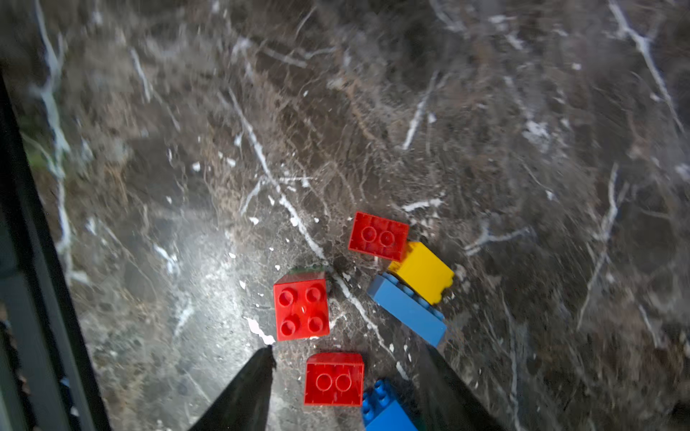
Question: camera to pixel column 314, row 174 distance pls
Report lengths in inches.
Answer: ~9.0 inches.

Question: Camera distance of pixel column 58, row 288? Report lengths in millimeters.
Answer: ~205 millimeters.

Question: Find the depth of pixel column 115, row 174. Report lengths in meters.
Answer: ~0.215 meters.

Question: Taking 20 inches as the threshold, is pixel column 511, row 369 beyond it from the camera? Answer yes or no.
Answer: No.

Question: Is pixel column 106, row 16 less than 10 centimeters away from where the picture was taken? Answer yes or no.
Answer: No.

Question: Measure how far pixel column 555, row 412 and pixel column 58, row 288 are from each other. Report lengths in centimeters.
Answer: ~46.6 centimeters.

